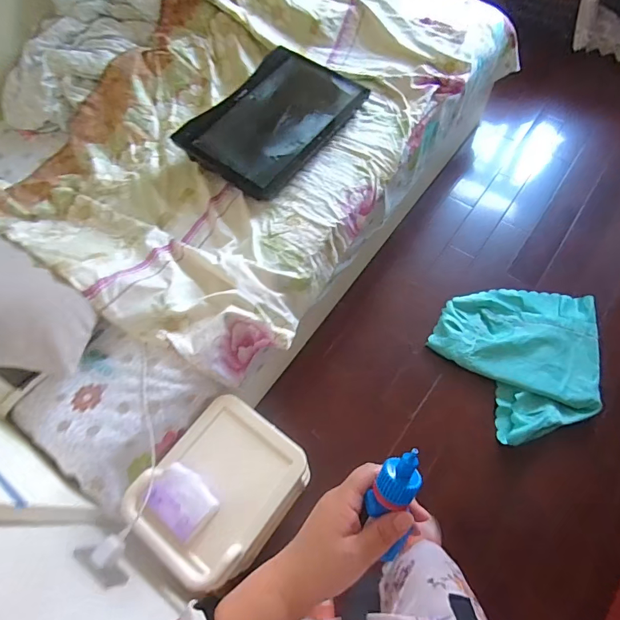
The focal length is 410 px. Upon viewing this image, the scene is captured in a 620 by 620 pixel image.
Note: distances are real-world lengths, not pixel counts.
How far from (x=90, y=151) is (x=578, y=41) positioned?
2375 mm

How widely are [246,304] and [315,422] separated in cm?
53.7

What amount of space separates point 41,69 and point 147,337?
3.632 ft

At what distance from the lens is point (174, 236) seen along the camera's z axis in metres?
1.139

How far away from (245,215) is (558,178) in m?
1.557

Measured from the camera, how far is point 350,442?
130.4cm

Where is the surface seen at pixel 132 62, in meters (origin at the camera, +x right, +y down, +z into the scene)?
(-0.589, -0.822, 1.354)

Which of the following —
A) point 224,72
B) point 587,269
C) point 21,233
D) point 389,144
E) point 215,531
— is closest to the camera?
point 215,531

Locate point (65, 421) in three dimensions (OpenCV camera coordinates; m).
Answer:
(-0.523, 0.238, 0.874)

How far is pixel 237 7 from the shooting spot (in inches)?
55.48

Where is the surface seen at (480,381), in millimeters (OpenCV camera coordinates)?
(569, 239, 1361)

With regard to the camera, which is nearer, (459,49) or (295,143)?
(295,143)

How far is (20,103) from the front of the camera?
1376 mm

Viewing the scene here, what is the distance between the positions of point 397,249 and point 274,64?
2.597 feet

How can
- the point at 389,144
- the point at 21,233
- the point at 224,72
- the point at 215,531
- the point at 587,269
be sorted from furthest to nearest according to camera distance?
the point at 587,269, the point at 224,72, the point at 389,144, the point at 21,233, the point at 215,531

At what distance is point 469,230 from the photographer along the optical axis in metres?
1.726

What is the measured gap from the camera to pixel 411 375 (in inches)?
54.76

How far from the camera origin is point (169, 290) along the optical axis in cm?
99.2

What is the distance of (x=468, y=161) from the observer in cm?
192.2

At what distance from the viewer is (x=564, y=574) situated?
1.115m

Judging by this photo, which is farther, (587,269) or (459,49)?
(587,269)

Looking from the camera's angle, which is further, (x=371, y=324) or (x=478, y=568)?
(x=371, y=324)

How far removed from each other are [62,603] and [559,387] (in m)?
1.346
